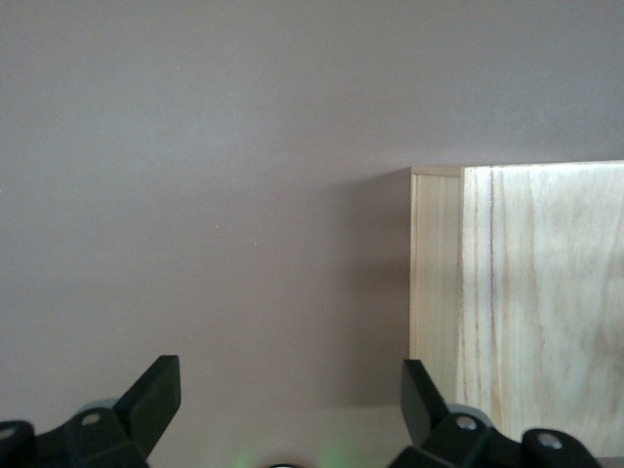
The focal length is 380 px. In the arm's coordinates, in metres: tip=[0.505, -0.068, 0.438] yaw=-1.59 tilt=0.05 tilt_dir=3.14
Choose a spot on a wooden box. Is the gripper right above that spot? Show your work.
Wooden box: pixel (517, 296)
Spot straight below the gripper: (308, 238)
Gap right in the image ≈ 0.227 m
Gap up in the image ≈ -0.039 m
Image right, in the arm's axes = (cos(yaw), sin(yaw)) = (cos(-1.59), sin(-1.59)) = (-0.019, -1.000)
Image up, in the arm's axes = (-sin(yaw), cos(yaw)) = (1.000, -0.019)
Move = gap right × image right + gap up × image up = 0.227 × (-0.019, -1.000) + (-0.039) × (1.000, -0.019) = (-0.043, -0.226) m
Target = tip + move = (0.505, -0.068) + (-0.043, -0.226) = (0.462, -0.294) m
Distance to move = √((-0.043)² + (-0.226)²) = 0.230 m
Lined up (within 0.02 m)? 0.230 ≥ 0.02, so no
